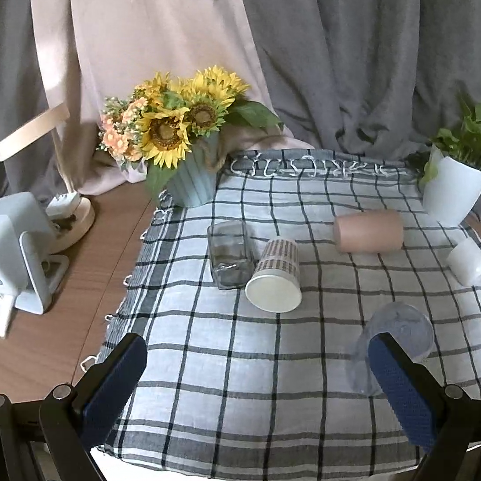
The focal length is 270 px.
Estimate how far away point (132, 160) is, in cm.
37.1
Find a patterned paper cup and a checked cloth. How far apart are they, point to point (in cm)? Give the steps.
Patterned paper cup: pixel (273, 286), depth: about 33.7 cm
Checked cloth: pixel (242, 391), depth: about 29.7 cm
Offset across the image: about 13.0 cm
Depth offset = 33.7 - 29.7 = 4.0 cm
Total distance = sqrt(offset across the image^2 + depth offset^2) = sqrt(13.0^2 + 4.0^2) = 13.6 cm
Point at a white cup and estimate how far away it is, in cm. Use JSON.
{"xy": [467, 260], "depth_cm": 35.0}
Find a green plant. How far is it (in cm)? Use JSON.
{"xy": [471, 145], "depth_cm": 37.7}
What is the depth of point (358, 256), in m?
0.43
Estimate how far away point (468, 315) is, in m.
0.33
